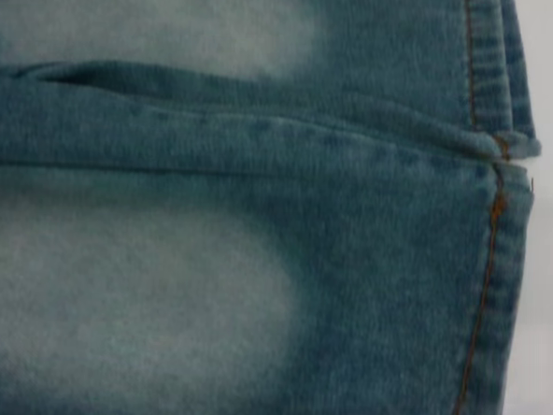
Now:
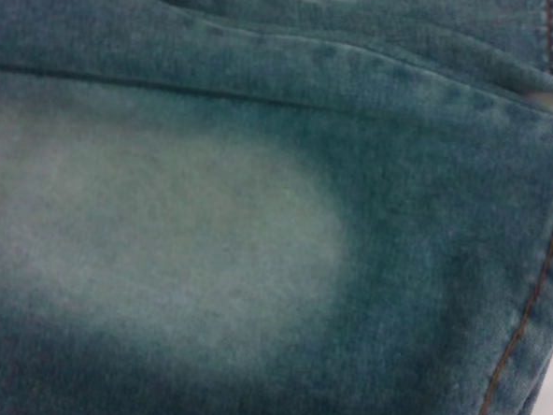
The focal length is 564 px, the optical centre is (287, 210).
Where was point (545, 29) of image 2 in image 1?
[468, 95]
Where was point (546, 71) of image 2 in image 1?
[467, 130]
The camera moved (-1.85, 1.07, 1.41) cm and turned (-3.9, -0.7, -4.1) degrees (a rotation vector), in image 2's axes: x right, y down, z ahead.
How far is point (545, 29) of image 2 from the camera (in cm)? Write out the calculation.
Match in image 1: (468, 95)
Lens distortion: small
Corrected for the turn = (468, 95) rotated by (3.9, 0.7, 4.1) degrees = (488, 68)
Shift in x = 488 - 545 = -57 px
Pixels from centre = 488 - 287 = 201 px
Depth = (focal length * move right - pixels from centre * move ahead) / shift = (564 * (-1.85) - 201 * 1.41) / (-57) = (-1043.4 - 283.41) / (-57) = -1326.81 / (-57) = 23.3 cm
